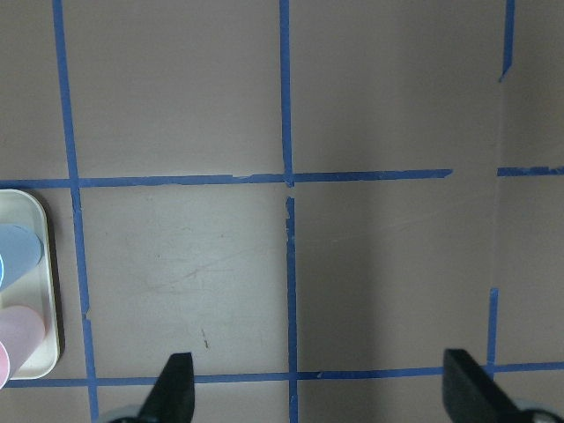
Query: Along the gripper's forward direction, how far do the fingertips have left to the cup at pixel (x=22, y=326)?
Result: 27.0 centimetres.
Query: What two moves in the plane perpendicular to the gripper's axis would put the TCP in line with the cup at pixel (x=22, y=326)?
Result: 29.5 centimetres to the left / 9.4 centimetres down.
